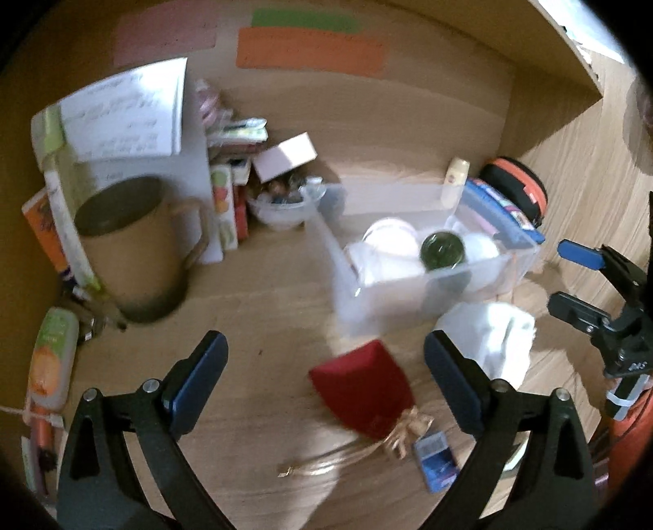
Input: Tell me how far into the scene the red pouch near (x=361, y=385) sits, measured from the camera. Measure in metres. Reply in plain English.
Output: I'd estimate 0.154 m.
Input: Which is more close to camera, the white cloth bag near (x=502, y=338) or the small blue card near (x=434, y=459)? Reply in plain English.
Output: The small blue card is the nearer one.
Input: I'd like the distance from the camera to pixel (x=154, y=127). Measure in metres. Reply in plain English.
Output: I'd say 0.124 m.
